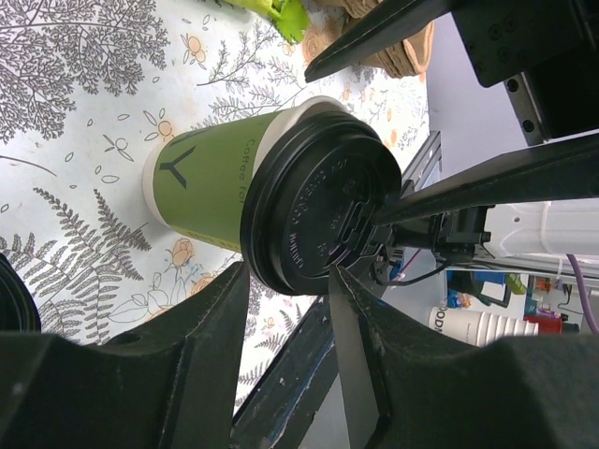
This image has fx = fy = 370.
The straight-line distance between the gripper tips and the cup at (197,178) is 6.8 centimeters.
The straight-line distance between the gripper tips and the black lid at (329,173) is 4.4 centimeters.
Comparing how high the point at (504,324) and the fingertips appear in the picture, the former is lower.
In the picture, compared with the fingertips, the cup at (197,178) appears higher.
